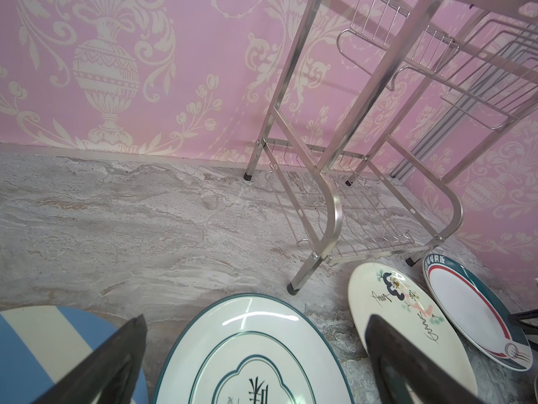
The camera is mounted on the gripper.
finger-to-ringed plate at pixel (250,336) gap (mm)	198
